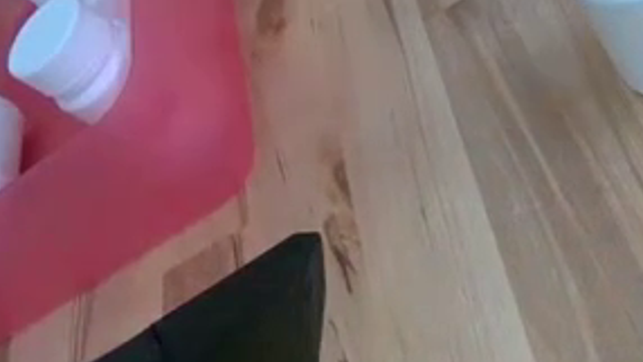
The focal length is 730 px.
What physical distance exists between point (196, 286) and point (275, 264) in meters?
0.193

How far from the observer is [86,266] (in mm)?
307

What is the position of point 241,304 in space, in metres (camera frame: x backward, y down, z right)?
(-0.084, 0.013, -0.008)

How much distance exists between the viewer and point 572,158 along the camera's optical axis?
0.205 meters

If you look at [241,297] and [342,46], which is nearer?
[241,297]

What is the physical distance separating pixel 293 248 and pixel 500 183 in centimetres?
12.9

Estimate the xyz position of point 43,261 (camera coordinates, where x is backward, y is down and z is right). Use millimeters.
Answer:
(-297, 30, -102)

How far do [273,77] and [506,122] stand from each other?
11.7cm

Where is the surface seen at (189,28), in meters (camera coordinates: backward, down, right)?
(-0.285, -0.058, -0.048)

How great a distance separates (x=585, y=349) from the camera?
0.595 feet

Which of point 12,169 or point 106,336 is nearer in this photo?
point 106,336

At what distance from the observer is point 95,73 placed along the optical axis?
0.916ft

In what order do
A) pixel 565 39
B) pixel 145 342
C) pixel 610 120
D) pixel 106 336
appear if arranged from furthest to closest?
pixel 106 336 → pixel 565 39 → pixel 610 120 → pixel 145 342

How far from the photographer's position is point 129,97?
243 mm

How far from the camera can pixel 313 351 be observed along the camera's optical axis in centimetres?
10.1

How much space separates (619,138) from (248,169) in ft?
0.476

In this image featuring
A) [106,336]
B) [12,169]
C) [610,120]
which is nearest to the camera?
[610,120]

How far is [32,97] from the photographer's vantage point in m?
0.426

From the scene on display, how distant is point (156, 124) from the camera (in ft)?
0.829

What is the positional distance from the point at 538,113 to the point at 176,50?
13.0 centimetres

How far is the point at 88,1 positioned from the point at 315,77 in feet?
0.327

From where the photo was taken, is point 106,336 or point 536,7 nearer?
point 536,7

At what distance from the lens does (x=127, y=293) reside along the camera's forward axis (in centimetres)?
30.6
